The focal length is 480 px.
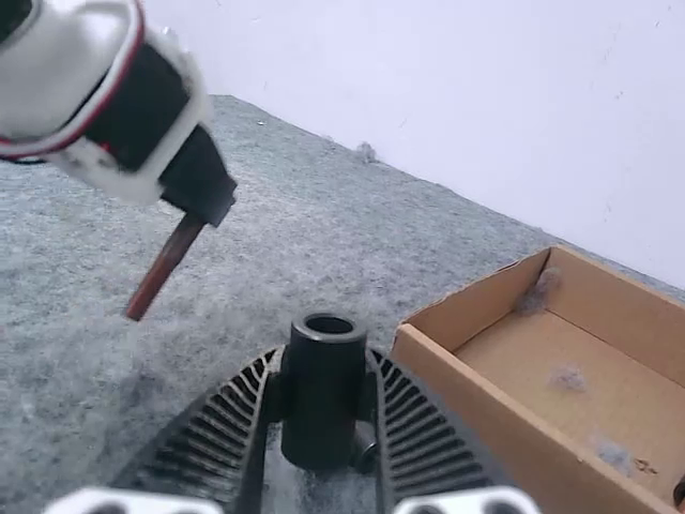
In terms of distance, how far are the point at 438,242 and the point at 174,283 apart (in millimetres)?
192

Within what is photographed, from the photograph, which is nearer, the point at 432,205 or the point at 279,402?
the point at 279,402

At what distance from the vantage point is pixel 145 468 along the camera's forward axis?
0.259ft

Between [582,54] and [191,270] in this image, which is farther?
[582,54]

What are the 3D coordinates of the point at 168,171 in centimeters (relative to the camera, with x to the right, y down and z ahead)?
(-6.0, -2.8, 15.7)

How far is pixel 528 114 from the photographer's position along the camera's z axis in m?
0.41

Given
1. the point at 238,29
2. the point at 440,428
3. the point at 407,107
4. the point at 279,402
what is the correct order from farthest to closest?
the point at 238,29, the point at 407,107, the point at 279,402, the point at 440,428

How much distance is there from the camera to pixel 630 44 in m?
0.35

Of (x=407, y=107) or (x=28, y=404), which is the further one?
(x=407, y=107)

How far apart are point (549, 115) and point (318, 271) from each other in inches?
9.60

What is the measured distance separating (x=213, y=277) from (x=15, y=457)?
12.7 cm

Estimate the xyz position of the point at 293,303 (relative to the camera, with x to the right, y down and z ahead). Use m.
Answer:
(-0.032, 0.025, 0.260)

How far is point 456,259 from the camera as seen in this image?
1.127 ft

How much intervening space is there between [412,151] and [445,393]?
349mm

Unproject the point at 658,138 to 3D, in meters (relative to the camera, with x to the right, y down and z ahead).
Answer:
(0.223, -0.087, 0.352)

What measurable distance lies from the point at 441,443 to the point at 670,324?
22.1 centimetres

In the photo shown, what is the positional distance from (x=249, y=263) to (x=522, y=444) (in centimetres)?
18.2

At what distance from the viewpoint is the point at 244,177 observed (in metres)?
0.41

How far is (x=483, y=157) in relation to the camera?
1.455 feet

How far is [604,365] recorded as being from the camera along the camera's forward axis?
259 mm

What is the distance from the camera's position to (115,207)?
319mm

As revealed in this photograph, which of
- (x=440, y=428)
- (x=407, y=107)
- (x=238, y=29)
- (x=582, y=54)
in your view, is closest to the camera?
(x=440, y=428)

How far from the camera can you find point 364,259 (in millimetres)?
319
